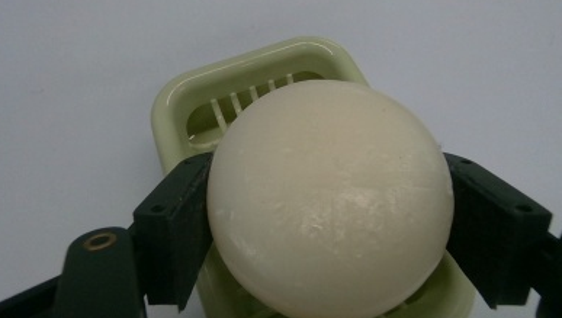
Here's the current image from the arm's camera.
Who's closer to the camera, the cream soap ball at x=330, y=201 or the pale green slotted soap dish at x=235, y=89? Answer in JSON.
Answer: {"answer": "cream soap ball"}
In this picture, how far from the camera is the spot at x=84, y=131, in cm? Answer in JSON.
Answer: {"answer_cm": 15.2}
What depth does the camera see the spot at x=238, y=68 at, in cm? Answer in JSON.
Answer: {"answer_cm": 12.7}
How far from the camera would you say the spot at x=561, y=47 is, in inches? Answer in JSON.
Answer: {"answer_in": 6.7}
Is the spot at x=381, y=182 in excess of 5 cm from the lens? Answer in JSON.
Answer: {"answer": true}
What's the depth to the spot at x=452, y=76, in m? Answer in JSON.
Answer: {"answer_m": 0.163}
